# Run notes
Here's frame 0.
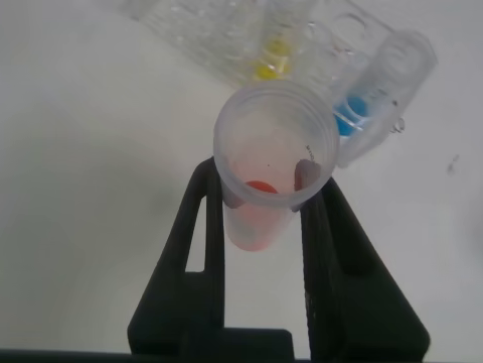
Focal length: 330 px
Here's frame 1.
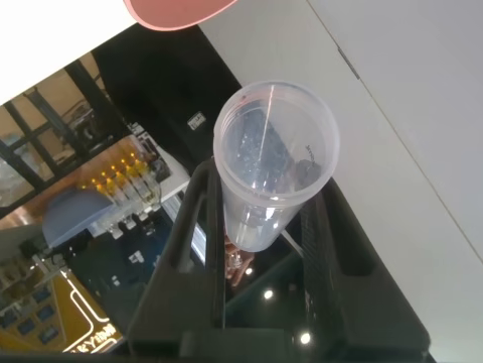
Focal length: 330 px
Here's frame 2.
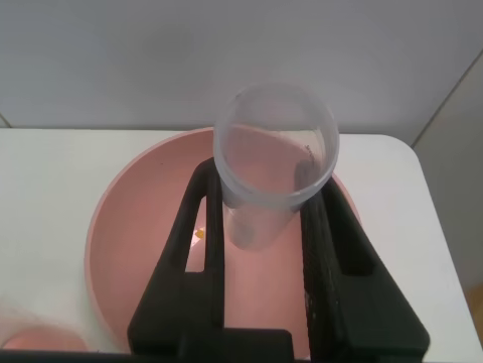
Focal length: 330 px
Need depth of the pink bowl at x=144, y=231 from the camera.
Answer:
Somewhere near 21.5 cm.
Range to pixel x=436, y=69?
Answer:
It's roughly 25.6 cm from the lens.
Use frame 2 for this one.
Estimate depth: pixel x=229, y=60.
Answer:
Roughly 24.9 cm from the viewpoint.
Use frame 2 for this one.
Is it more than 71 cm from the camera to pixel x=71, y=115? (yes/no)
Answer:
No.
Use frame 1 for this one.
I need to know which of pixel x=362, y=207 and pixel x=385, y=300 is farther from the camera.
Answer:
Pixel x=362, y=207 is further.
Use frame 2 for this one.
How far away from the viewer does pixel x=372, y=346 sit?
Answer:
Approximately 6.4 cm.
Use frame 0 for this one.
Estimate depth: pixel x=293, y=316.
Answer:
26.5 cm from the camera.
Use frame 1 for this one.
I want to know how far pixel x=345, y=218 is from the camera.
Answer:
Maybe 9.3 cm.
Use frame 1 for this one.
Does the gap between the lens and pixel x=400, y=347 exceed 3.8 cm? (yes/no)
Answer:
Yes.
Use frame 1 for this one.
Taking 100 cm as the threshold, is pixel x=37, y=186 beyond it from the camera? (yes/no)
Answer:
No.
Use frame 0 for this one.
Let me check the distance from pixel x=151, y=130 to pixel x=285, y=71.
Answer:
Somewhere around 12.5 cm.
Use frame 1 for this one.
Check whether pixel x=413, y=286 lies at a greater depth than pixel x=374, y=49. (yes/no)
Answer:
Yes.
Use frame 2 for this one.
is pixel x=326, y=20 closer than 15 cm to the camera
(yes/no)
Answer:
No.
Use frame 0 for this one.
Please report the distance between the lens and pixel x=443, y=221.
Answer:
Roughly 29.3 cm.
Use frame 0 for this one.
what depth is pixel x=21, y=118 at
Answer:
It's about 27.7 cm away.
